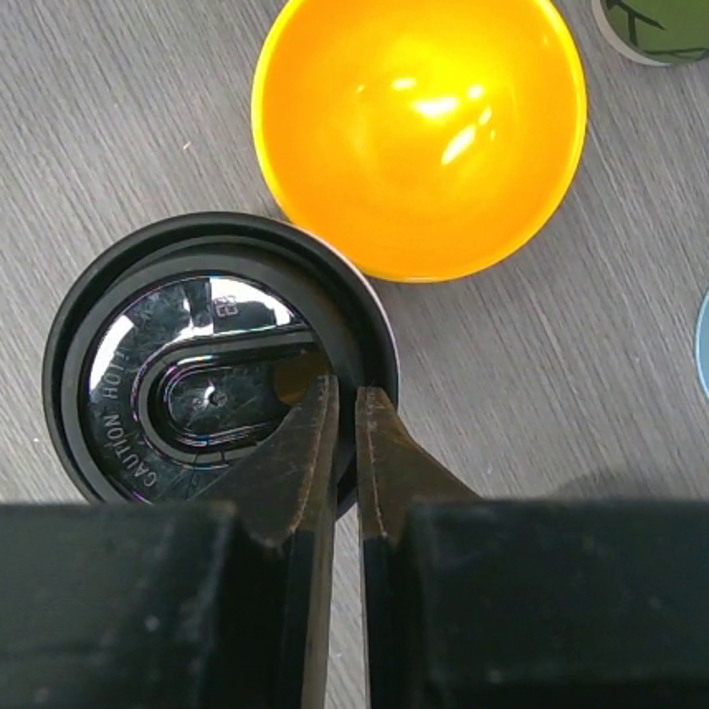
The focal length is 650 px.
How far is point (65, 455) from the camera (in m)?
0.154
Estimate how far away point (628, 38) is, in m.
0.249
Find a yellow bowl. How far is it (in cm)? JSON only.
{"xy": [418, 91], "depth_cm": 24.7}
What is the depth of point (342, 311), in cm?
15.8
